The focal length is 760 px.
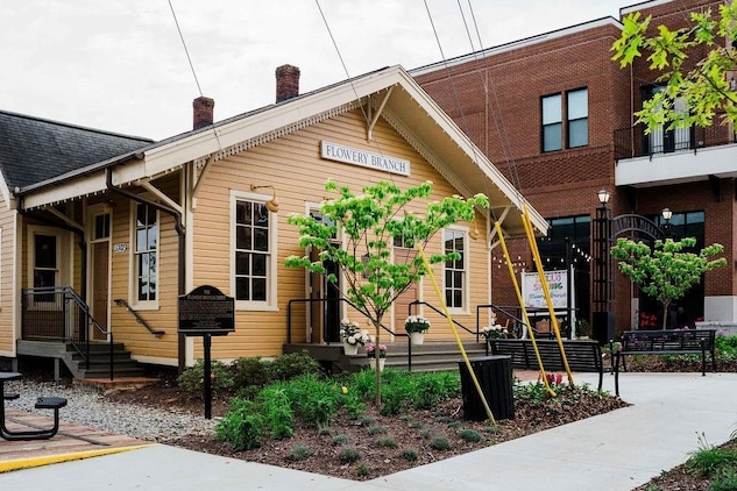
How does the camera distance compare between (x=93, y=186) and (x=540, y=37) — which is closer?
(x=93, y=186)

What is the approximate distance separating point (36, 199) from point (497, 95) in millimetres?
19698

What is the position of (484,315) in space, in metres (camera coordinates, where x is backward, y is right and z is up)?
(-19.04, 2.91, -1.76)

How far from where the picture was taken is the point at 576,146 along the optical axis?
27.8m

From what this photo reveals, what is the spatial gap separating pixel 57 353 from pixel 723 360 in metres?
13.6

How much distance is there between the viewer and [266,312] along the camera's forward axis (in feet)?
46.3

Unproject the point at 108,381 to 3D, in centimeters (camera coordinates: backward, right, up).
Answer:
(-1280, -435, -227)

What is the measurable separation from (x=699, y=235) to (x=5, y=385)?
853 inches

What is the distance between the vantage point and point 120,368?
532 inches

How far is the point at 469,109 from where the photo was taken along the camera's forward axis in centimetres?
3124

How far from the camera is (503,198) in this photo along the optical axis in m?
18.3

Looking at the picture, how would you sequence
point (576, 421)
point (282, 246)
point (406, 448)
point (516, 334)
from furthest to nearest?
point (516, 334) > point (282, 246) > point (576, 421) > point (406, 448)

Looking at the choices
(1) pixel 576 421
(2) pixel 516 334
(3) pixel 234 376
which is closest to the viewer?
(1) pixel 576 421

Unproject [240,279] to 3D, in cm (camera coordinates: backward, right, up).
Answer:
(-1392, -234, -63)

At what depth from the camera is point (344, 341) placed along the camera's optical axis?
44.1ft

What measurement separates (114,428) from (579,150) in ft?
71.1

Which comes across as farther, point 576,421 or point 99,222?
point 99,222

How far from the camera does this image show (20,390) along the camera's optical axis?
529 inches

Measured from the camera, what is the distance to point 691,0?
25920 millimetres

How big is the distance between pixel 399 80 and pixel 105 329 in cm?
780

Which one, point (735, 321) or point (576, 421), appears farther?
point (735, 321)

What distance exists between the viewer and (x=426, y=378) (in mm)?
11068

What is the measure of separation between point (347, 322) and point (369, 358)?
3.11 ft
